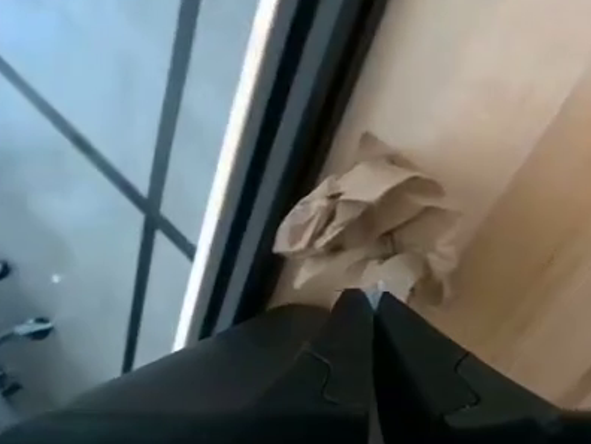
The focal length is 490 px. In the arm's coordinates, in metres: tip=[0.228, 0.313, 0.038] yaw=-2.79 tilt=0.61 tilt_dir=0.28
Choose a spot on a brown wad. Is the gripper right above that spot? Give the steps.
Brown wad: at (366, 226)
Where the gripper would land: (431, 275)
Offset right in the image ≈ -0.016 m
Offset up in the image ≈ 0.013 m
Image right, in the arm's axes = (cos(yaw), sin(yaw)) = (cos(-2.79), sin(-2.79)) = (-0.939, -0.344)
Image up, in the arm's axes = (-sin(yaw), cos(yaw)) = (0.344, -0.939)
Move = offset right × image right + offset up × image up = -0.016 × (-0.939, -0.344) + 0.013 × (0.344, -0.939) = (0.019, -0.007) m
New position = tip + move = (0.228, 0.313) + (0.019, -0.007) = (0.247, 0.306) m
Distance to move = √(0.019² + (-0.007)²) = 0.02025 m
Lined up (within 0.02 m)? 0.02025 ≥ 0.02, so no
